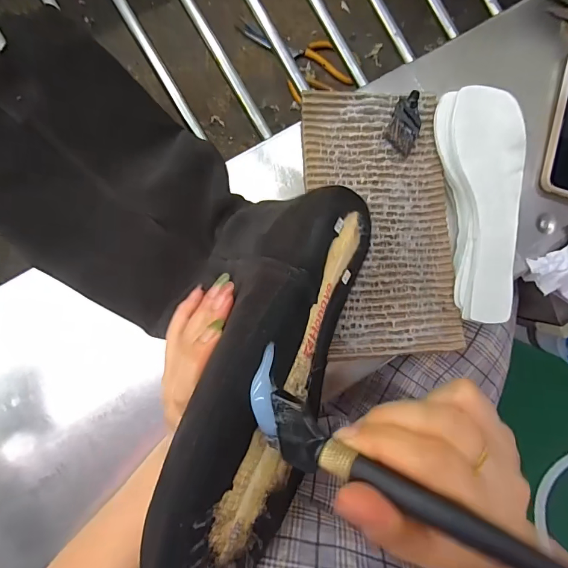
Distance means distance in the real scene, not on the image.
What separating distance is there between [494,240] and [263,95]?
0.424m

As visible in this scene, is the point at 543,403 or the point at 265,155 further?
the point at 543,403

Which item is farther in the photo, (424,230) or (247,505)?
(424,230)

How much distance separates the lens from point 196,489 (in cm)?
19.2

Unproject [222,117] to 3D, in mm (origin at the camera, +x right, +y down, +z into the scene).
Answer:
(-96, -261, 607)

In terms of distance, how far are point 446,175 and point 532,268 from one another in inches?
5.13

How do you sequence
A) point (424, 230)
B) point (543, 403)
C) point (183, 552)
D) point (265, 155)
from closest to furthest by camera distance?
point (183, 552), point (424, 230), point (265, 155), point (543, 403)

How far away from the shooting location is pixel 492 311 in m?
0.365

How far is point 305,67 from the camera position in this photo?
2.026ft

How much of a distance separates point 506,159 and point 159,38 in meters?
0.527

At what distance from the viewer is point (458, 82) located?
1.314ft

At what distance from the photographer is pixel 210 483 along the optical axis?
0.640 ft

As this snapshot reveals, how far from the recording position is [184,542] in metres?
0.185

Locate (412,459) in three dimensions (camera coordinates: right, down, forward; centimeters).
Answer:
(5.5, 7.5, 16.7)

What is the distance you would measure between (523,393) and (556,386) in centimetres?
19.0

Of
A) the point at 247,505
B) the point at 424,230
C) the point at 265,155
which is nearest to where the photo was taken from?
the point at 247,505

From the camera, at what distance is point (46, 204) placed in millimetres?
370

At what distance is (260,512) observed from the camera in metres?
0.218

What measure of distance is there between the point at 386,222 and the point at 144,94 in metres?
0.280

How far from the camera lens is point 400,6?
644mm

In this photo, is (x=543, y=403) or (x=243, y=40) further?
(x=543, y=403)

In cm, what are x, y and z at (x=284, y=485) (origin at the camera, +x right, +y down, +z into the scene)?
(0.0, 11.7, 22.8)

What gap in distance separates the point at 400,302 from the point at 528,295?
0.212 m
